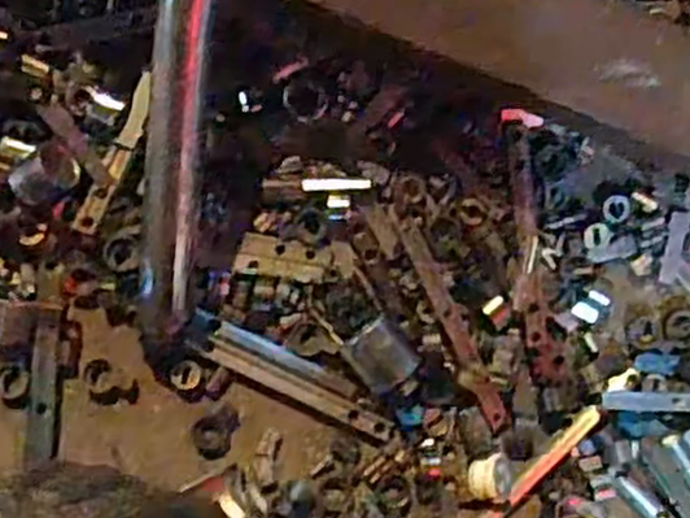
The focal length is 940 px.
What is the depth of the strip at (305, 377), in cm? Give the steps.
Opposite edges: (188, 327), (395, 428)
Real size ≈ 10.3 cm
Size in the image = √((395 - 188)² + (428 - 327)²) = 230 px
Depth = focal length × real size / size in the image = 940 × 10.3 / 230 = 42.1 cm
